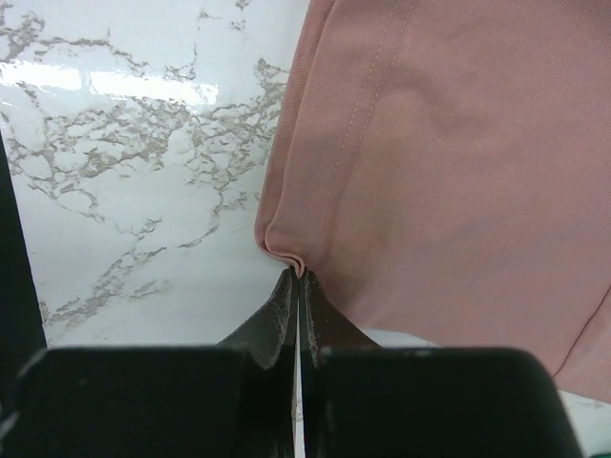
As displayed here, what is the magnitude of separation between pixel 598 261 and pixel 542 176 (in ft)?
0.194

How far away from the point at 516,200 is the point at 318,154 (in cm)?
8.6

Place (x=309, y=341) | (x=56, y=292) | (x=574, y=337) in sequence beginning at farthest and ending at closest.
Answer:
(x=574, y=337), (x=56, y=292), (x=309, y=341)

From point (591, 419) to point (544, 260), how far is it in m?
0.143

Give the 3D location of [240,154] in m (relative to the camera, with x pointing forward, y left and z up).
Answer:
(0.132, 0.022, 0.027)

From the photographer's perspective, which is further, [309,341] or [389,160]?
[389,160]

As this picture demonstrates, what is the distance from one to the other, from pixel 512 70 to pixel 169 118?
0.119 metres

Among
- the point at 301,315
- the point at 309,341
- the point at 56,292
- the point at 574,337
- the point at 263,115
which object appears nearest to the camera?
the point at 309,341

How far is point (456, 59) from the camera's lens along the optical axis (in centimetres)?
12.5

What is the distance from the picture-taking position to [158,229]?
0.141 metres

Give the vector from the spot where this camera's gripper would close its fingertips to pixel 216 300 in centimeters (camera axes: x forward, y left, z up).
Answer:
(0.9, 3.5, -0.9)

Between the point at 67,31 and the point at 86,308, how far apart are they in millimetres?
103

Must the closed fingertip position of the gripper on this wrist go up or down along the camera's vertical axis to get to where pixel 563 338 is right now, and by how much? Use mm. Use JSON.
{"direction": "down", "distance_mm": 36}

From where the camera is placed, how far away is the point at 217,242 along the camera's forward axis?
5.76 inches

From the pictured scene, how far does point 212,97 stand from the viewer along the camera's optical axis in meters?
0.122

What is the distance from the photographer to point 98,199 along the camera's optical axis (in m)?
0.133

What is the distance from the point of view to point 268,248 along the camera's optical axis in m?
0.147

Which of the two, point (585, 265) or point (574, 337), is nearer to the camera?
point (585, 265)

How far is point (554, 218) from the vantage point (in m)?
0.159

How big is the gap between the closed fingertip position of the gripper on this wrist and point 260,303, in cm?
2.4

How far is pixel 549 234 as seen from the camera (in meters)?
0.162

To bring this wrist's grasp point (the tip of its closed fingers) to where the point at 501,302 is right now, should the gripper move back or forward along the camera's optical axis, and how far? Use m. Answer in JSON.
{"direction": "forward", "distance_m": 0.027}

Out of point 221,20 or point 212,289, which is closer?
point 221,20

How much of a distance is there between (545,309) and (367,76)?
5.73 inches

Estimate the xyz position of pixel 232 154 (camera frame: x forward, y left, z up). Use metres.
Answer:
(0.131, 0.025, 0.027)

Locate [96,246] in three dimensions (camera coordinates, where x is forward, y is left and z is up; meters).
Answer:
(0.141, 0.079, -0.006)

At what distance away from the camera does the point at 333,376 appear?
0.033m
